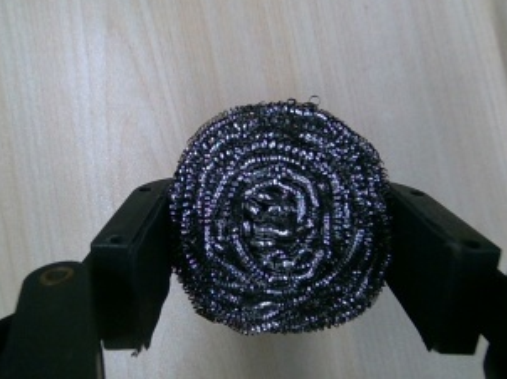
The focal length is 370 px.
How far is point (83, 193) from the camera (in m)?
0.144
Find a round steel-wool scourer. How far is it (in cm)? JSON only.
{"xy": [281, 186], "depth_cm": 8.1}
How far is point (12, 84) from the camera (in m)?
0.145
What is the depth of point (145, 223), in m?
0.076
